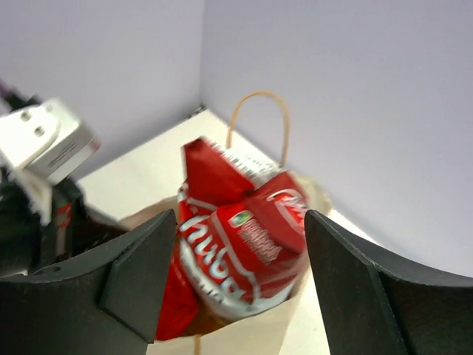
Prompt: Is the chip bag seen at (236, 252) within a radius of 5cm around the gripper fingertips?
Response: nope

